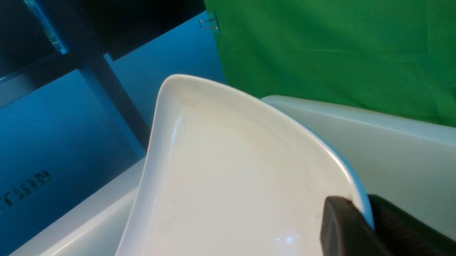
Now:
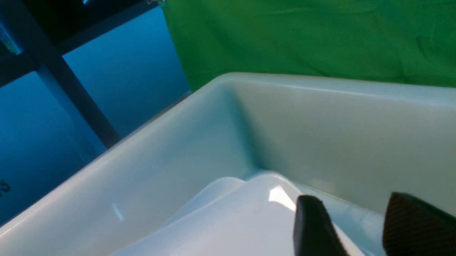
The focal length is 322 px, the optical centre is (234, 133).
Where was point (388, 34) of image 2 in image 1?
[426, 82]
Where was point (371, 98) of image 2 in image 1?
[407, 137]
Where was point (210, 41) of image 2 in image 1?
[257, 67]
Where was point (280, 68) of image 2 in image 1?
[322, 96]
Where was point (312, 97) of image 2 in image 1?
[353, 129]
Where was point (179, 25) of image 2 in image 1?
[228, 49]
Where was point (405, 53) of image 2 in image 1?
[441, 99]
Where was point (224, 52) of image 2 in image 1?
[269, 77]
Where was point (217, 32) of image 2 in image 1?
[264, 60]
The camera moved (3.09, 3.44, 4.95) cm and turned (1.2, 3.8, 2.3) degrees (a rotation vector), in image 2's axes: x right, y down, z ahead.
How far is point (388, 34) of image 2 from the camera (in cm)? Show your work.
In image 1: (426, 82)
Lens distortion: small
Corrected for the turn = (426, 82) rotated by (-1.2, -3.8, -2.3) degrees = (396, 84)
Parallax in y = 84 - 34 = 50 px
Pixels from centre = 84 - 133 = -49 px
Depth = (focal length * move down - pixels from centre * move ahead) / parallax = (322 * 3.44 - (-49) * 4.95) / 50 = (1107.68 - (-242.55)) / 50 = 1350.23 / 50 = 27.0 cm
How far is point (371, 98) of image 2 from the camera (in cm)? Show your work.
In image 1: (407, 137)
Lens distortion: small
Corrected for the turn = (407, 137) rotated by (-1.2, -3.8, -2.3) degrees = (381, 137)
Parallax in y = 137 - 98 = 39 px
Pixels from centre = 137 - 133 = 4 px
Depth = (focal length * move down - pixels from centre * move ahead) / parallax = (322 * 3.44 - 4 * 4.95) / 39 = (1107.68 - 19.8) / 39 = 1087.88 / 39 = 27.9 cm
